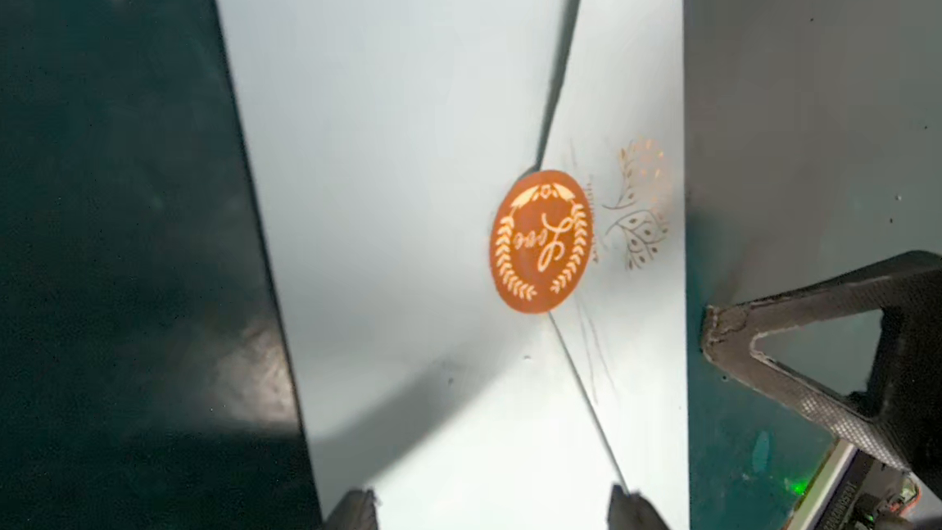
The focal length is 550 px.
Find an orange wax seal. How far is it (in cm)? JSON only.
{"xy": [541, 231], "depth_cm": 12.0}
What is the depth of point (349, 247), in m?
0.092
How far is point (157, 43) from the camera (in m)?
0.071
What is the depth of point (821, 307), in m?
0.166
